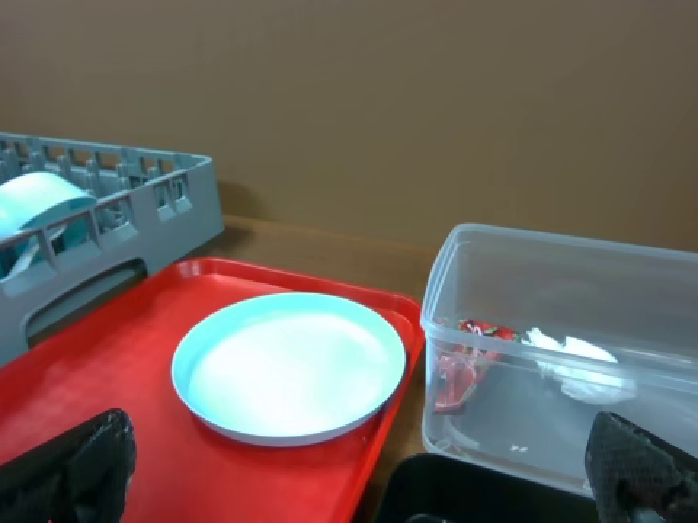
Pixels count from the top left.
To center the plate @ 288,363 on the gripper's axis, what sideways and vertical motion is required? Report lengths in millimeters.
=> The alignment correction needed for the plate @ 288,363 in the end effector's frame is 62 mm to the left and 172 mm down.
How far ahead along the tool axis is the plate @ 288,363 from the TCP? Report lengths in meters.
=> Around 0.252 m forward.
